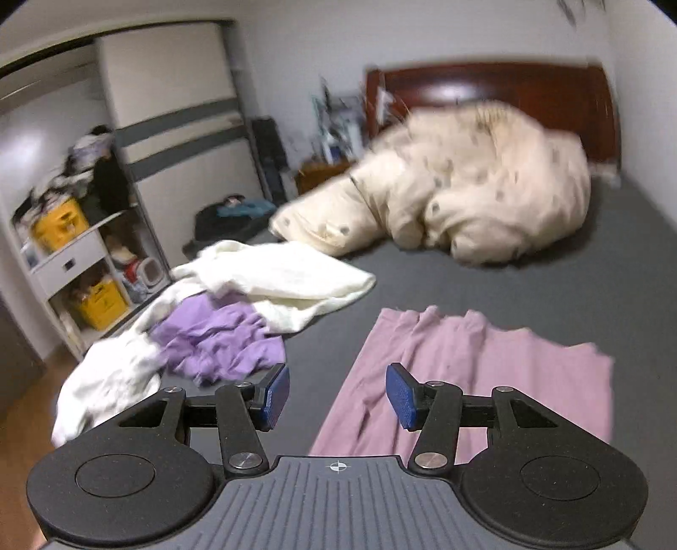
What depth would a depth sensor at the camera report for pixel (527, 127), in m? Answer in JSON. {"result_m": 0.81}
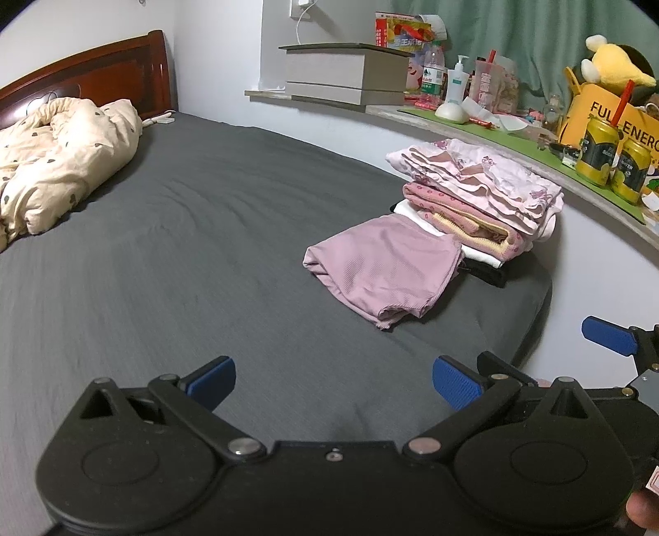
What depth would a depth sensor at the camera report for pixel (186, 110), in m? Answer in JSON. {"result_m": 1.41}
